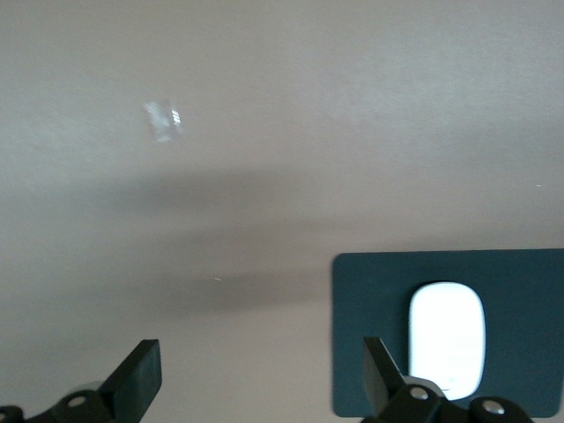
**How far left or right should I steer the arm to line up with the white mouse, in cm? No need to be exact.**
14 cm to the right

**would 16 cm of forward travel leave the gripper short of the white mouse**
No

